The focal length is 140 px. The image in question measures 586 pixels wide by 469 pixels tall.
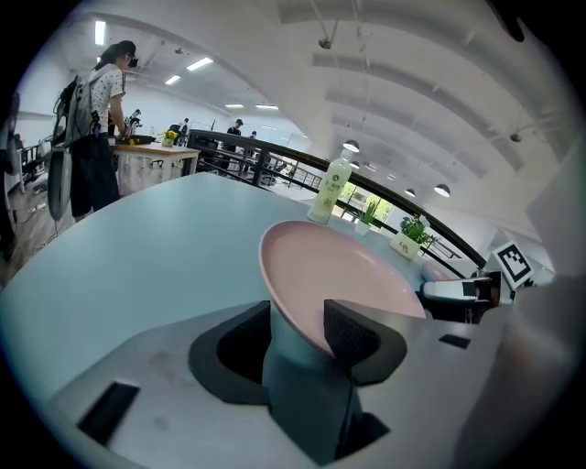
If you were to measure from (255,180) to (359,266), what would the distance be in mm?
1267

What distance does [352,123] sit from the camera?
380.1 centimetres

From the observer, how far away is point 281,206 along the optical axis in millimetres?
408

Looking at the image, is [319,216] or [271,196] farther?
[271,196]

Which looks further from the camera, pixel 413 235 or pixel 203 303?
pixel 413 235

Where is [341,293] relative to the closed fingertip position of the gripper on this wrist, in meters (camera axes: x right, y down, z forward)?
(0.052, 0.025, 0.056)

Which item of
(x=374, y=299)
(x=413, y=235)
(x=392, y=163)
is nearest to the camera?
(x=374, y=299)

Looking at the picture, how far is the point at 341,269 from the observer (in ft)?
0.68

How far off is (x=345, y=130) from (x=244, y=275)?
5.99m

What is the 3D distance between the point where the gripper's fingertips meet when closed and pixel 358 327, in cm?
5.3

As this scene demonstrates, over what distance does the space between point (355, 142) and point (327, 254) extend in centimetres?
455.8

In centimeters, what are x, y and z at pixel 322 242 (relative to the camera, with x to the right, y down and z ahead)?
(4.7, 1.6, 23.6)

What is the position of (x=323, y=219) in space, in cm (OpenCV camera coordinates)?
(8.0, -3.8, 38.6)

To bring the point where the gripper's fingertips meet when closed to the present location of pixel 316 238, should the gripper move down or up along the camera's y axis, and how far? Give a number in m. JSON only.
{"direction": "up", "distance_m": 0.044}

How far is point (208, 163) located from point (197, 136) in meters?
0.58

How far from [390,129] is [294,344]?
540.2 centimetres

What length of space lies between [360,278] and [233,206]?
28.9 cm

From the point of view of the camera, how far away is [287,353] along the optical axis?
0.296 feet

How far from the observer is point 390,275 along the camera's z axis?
0.21 meters

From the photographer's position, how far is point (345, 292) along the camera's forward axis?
0.17m

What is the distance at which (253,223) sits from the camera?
25.8cm

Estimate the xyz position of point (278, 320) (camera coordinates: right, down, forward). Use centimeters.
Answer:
(-1.7, 8.8, 12.5)

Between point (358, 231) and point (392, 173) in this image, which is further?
point (392, 173)

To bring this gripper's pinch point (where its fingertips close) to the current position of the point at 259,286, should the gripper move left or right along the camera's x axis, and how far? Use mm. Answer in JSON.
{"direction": "left", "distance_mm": 48}

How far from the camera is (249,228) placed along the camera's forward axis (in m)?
0.24

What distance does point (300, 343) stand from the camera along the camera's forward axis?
0.10m

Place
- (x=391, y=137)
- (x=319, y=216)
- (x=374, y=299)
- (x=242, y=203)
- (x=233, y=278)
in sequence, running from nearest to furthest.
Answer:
(x=233, y=278) → (x=374, y=299) → (x=242, y=203) → (x=319, y=216) → (x=391, y=137)
